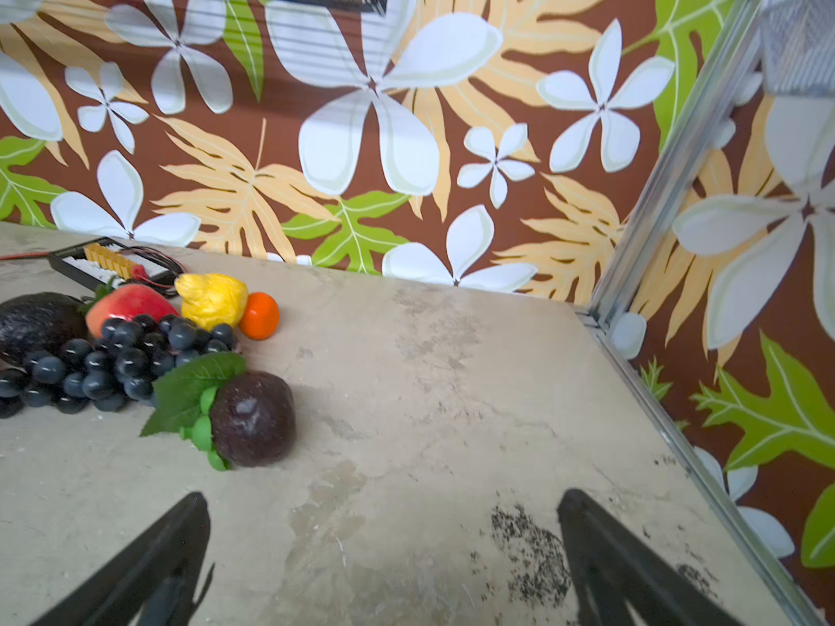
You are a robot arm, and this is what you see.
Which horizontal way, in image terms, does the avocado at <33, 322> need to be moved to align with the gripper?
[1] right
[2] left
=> [1] right
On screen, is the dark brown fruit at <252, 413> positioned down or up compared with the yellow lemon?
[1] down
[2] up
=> [1] down
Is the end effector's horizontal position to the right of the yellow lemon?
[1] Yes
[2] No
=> [1] Yes
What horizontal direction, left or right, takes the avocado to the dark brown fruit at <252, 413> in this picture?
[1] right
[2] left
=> [1] right
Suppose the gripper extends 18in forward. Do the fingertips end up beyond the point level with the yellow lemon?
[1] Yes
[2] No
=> [1] Yes
